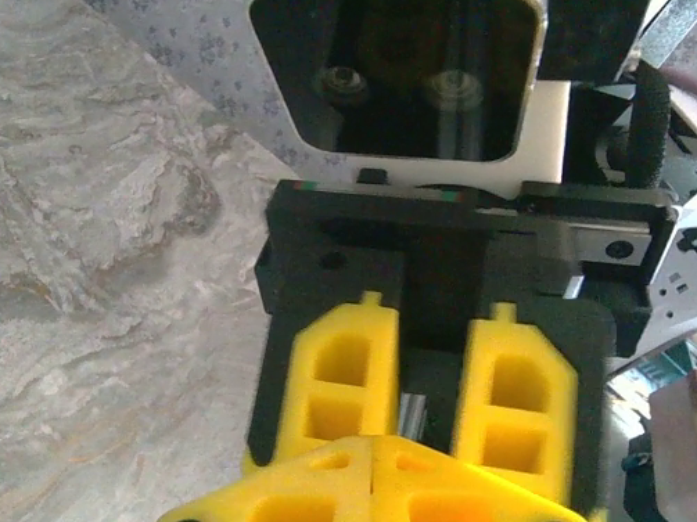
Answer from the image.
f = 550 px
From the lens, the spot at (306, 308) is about 11 centimeters away.
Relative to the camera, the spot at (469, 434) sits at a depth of 10 centimeters.
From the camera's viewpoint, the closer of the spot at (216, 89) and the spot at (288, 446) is the spot at (288, 446).
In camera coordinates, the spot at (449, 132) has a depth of 11 centimeters.
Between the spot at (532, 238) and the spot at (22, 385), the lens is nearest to the spot at (532, 238).
